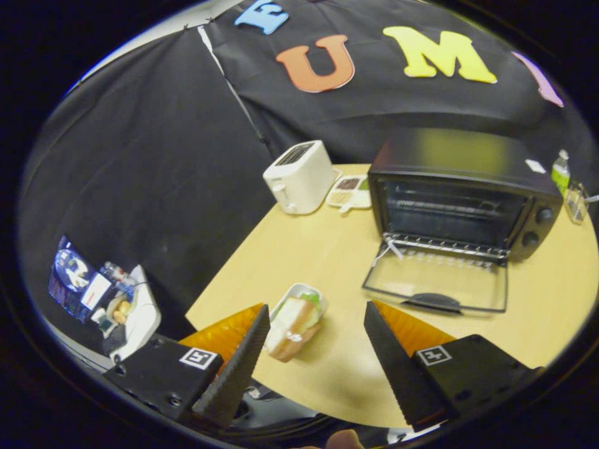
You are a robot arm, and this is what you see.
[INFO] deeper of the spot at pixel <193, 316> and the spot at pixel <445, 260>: The spot at pixel <193, 316>.
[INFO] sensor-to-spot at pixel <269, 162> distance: 96.1 cm.
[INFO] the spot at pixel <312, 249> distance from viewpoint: 49.2 cm.
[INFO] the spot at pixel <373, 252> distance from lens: 41.2 cm.
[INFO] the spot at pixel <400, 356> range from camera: 6.6 cm.
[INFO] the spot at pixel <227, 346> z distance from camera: 8.1 cm.
